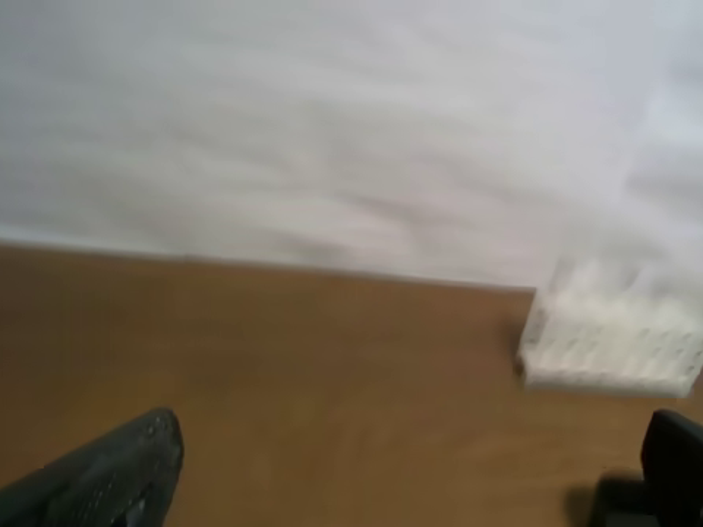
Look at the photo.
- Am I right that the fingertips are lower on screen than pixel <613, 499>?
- No
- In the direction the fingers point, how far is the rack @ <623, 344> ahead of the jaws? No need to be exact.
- About 33 centimetres
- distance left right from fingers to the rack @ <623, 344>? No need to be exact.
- Right: 19 centimetres
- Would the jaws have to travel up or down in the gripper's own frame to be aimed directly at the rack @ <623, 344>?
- Down
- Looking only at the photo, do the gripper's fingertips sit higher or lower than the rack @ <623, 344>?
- Lower
